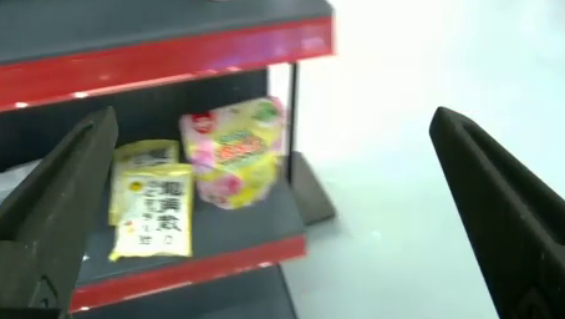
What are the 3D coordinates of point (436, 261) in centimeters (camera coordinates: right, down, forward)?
(49.3, 32.7, 140.5)

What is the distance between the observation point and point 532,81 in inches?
83.73

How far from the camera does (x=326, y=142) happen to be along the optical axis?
1748 mm

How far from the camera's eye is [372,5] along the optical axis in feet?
8.342

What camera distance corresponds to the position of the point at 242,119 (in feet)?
2.183

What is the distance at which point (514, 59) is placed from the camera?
2.244m

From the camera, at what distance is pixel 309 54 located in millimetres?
435

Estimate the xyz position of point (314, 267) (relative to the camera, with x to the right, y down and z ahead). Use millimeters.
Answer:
(97, 344, 1350)

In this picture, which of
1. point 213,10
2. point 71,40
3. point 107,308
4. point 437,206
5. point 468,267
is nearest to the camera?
point 71,40

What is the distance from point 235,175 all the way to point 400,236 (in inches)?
35.58

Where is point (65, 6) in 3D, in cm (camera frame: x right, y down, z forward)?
(-24.2, -17.0, 42.3)

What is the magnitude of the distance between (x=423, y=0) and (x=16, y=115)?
2.526m

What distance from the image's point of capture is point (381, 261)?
1388mm

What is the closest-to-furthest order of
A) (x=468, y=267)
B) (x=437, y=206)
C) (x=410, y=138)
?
(x=468, y=267), (x=437, y=206), (x=410, y=138)

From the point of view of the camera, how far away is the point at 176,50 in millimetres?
387

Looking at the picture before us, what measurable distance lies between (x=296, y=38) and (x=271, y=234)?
416 mm

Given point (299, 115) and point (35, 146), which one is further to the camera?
point (299, 115)

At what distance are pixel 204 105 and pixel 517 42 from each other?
2147mm

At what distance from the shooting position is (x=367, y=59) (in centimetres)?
217.3

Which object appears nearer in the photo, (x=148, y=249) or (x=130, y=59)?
(x=130, y=59)

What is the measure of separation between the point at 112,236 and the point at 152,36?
45.3 cm

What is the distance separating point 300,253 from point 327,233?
0.690 m
